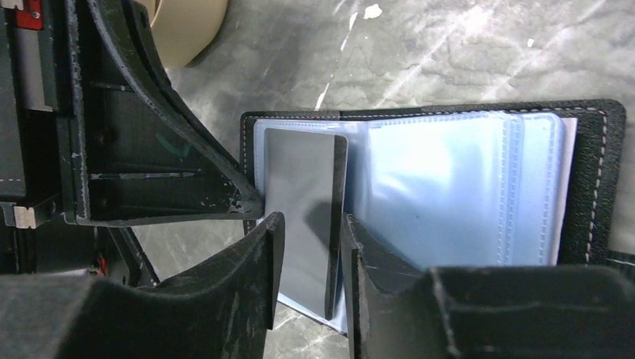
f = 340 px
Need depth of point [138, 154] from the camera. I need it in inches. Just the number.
6.2
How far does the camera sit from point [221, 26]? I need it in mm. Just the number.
228
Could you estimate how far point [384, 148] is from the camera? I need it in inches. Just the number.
5.1
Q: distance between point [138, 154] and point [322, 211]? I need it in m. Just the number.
0.090
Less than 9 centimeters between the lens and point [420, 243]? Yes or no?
no
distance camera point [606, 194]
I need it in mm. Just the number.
90
